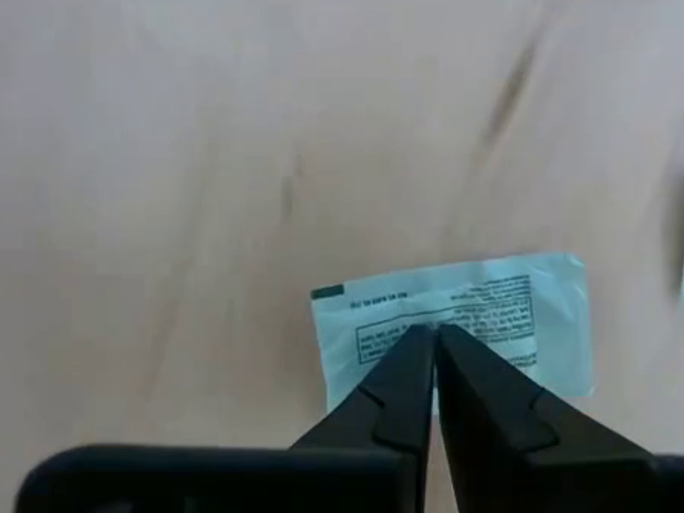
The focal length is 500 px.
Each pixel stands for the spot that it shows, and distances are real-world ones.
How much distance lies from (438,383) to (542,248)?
0.120ft

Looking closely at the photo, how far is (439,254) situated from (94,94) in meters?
0.07

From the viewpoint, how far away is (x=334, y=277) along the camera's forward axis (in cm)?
9.7

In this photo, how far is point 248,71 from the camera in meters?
0.09

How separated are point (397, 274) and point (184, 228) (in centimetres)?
4.1

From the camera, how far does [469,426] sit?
0.246 ft

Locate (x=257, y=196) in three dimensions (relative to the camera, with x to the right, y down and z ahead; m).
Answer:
(-0.015, -0.011, 0.093)

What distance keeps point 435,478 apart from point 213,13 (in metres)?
0.10

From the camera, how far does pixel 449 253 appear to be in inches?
3.94

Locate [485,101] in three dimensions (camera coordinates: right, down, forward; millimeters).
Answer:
(29, -31, 99)

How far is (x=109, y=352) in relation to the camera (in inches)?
3.62

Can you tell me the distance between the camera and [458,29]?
9.6cm

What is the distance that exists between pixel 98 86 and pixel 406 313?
0.225 ft

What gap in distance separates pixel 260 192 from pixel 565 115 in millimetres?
65

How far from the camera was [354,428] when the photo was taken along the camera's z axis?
6.2 centimetres

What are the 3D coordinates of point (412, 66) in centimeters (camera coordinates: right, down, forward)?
(1.4, -3.7, 9.6)

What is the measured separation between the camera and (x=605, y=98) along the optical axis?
4.04 inches

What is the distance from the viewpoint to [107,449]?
3.7cm
